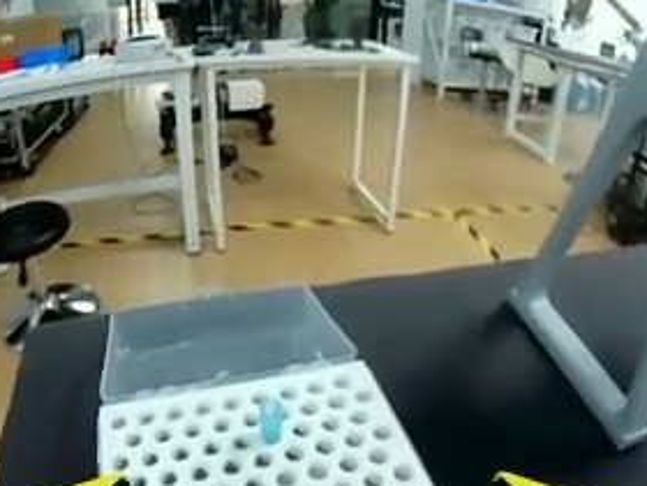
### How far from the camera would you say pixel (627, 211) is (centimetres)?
228 centimeters

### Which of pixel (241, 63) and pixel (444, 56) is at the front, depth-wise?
Pixel (241, 63)

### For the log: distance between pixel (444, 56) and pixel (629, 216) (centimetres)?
262 centimeters

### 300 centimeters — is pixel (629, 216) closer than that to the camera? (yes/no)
Yes

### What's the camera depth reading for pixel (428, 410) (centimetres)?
29 centimeters

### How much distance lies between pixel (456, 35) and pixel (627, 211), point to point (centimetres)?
265 centimeters

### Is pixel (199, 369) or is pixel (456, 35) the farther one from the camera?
Pixel (456, 35)

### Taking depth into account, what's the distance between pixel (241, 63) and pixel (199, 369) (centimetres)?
140 centimeters

